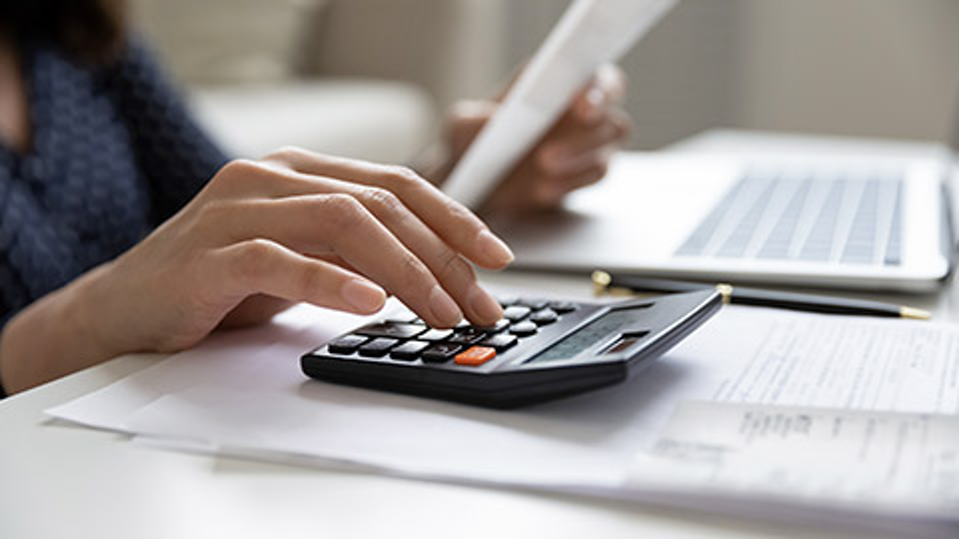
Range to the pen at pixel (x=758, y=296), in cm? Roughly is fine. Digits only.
73
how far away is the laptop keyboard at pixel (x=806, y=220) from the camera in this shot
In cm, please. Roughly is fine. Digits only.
88
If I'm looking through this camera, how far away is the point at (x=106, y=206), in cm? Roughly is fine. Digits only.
114
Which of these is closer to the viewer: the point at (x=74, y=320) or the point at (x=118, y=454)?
point at (x=118, y=454)
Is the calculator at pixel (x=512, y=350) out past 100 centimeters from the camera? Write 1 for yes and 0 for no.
0
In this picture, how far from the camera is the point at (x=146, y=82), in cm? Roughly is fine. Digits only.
123
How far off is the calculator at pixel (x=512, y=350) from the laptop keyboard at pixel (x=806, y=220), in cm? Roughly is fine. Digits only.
30
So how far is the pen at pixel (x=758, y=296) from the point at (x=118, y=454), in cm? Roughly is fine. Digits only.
28
